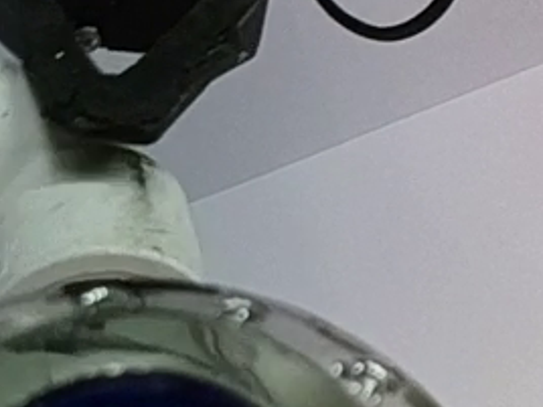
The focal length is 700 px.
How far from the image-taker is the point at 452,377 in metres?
0.772

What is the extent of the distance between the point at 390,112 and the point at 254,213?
0.791ft

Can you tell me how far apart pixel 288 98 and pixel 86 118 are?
826mm

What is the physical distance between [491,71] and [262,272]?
1.415ft

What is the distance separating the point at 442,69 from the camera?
941 mm

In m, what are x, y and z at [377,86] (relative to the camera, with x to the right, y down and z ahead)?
(0.147, -0.157, 0.940)

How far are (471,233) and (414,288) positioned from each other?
102mm

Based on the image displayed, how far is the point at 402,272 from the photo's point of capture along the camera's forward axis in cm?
86.6

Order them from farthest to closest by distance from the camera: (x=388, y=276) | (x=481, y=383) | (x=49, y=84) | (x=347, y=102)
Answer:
(x=347, y=102)
(x=388, y=276)
(x=481, y=383)
(x=49, y=84)

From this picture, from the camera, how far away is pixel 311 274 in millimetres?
903

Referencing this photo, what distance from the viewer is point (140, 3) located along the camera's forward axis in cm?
14.8

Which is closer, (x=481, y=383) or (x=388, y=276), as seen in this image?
(x=481, y=383)

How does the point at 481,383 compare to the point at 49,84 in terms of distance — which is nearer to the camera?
the point at 49,84

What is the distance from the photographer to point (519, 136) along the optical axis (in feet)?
3.012

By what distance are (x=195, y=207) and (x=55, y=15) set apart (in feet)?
2.952

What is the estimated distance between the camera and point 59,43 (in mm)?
115

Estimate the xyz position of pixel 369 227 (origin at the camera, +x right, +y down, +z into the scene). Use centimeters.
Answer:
(12.9, 3.2, 91.5)

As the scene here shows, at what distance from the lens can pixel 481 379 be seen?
2.498ft

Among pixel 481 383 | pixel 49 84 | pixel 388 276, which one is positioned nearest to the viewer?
pixel 49 84

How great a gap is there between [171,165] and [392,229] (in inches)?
12.24

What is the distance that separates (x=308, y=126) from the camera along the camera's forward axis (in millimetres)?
967

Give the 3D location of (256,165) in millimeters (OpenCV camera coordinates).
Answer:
(-22, -55, 998)

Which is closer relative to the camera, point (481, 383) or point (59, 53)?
point (59, 53)
